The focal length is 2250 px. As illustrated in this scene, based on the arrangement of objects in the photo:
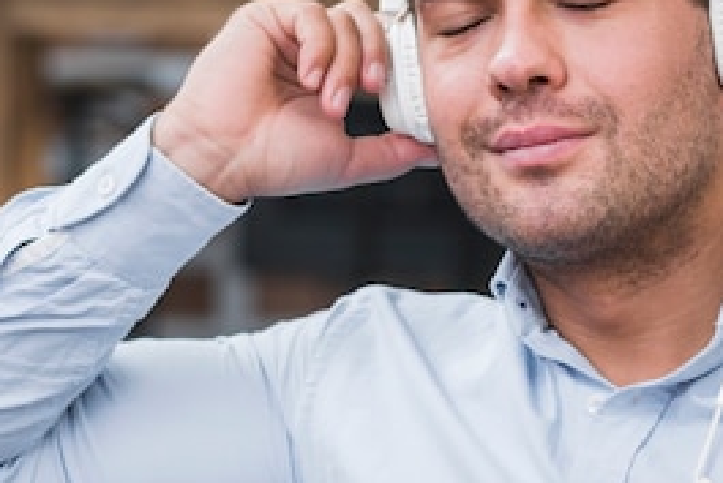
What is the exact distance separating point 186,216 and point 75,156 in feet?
11.6

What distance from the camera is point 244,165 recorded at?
1415 millimetres

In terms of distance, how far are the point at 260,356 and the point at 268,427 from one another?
2.2 inches

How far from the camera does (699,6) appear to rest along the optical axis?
1302mm

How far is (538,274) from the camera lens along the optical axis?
132cm

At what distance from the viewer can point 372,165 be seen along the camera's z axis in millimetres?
1447

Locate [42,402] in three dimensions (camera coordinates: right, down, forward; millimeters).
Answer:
(-192, 97, 1357)

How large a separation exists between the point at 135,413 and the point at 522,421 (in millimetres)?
248

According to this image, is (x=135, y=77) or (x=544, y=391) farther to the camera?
(x=135, y=77)

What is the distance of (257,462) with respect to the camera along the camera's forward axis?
135 cm

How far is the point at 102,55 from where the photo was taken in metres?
5.70

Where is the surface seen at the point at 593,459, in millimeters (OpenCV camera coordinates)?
(127, 119, 1228)

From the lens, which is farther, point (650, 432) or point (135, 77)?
point (135, 77)

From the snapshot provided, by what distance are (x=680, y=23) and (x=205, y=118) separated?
1.00 feet

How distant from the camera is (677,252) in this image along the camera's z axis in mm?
1284

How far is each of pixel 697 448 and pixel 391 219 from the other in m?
3.09

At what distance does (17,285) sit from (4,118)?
2.67 m

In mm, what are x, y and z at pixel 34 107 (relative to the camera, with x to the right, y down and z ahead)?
(-613, -250, 4247)

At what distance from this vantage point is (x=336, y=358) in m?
1.38

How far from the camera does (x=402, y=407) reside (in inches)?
52.1
